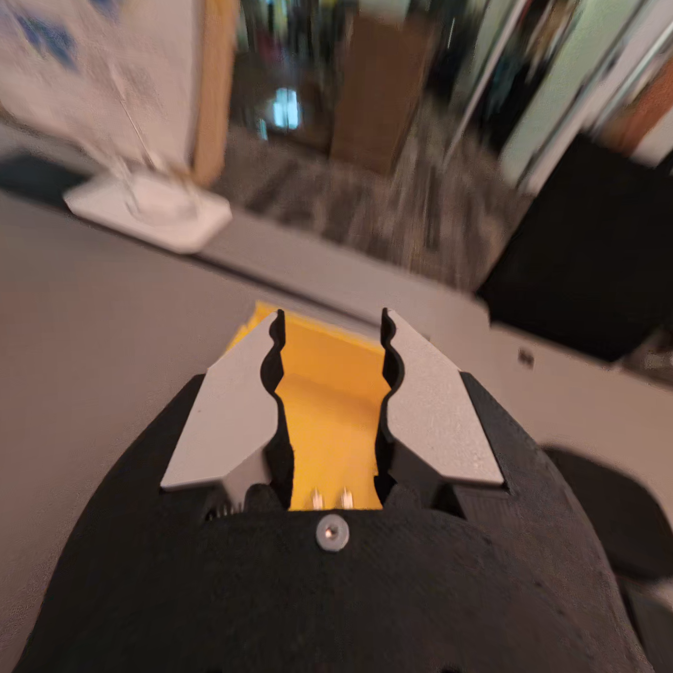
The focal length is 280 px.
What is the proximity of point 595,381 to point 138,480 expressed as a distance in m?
0.75

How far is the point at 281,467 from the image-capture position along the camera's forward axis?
0.08 meters

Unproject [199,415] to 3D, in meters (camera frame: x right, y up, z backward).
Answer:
(-0.037, -0.022, -0.077)

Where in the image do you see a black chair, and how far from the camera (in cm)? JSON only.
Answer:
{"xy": [582, 255], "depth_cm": 62.6}

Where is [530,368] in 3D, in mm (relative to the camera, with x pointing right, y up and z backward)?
(368, -62, -536)

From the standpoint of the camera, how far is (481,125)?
4437 mm

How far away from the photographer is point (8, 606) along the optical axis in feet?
0.69

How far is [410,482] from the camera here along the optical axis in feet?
0.23

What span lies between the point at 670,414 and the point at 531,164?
3.80 metres

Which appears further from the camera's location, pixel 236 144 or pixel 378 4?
pixel 378 4

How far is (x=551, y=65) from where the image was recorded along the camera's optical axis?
3.30m

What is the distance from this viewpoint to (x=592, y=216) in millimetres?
587

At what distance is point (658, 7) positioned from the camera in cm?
225.7

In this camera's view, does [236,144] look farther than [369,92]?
Yes

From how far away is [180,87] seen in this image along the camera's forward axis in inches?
12.81

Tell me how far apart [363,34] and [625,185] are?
2.23m

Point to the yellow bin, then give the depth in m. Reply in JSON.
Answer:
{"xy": [327, 411], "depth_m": 0.362}

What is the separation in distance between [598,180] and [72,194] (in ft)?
3.20

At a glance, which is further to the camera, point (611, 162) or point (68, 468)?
point (611, 162)
